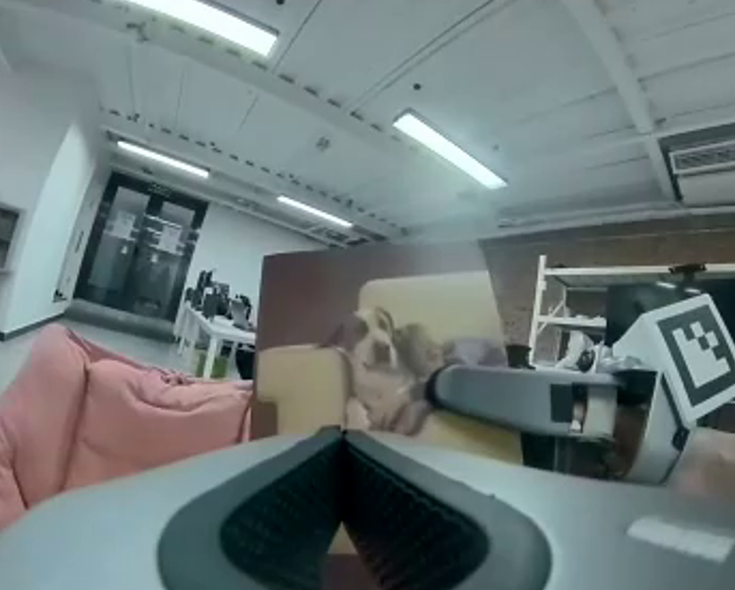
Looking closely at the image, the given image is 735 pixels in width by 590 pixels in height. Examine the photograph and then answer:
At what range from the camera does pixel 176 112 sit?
3.05 meters

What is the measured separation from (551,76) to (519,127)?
0.65 m

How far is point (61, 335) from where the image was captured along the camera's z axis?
21.28 inches

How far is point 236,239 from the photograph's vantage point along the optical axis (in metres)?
5.11

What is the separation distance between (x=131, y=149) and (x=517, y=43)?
405.3cm

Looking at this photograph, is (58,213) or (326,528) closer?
(326,528)

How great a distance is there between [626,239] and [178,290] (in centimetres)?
623.0

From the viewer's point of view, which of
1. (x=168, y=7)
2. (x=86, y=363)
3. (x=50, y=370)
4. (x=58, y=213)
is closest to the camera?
(x=50, y=370)

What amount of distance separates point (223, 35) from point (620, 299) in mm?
3327

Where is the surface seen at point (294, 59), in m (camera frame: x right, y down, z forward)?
(-0.548, -1.860, 2.148)

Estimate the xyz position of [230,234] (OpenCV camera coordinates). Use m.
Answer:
(-2.288, -1.000, 5.063)

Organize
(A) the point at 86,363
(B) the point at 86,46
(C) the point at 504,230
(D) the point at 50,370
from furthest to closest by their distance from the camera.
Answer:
(C) the point at 504,230, (B) the point at 86,46, (A) the point at 86,363, (D) the point at 50,370

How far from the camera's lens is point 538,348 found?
2898 millimetres

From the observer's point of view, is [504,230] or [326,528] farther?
[504,230]

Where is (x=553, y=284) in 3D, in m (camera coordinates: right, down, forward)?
(1.894, -0.094, 3.086)

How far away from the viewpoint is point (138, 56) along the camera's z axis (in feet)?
6.90

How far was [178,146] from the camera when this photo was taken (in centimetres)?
361.9

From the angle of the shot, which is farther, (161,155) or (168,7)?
(161,155)

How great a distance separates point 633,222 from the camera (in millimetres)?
2949

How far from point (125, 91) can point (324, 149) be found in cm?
240.7

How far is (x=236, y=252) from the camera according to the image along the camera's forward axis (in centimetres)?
510.0

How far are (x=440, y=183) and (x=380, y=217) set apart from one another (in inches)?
77.23

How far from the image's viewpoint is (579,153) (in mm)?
2604
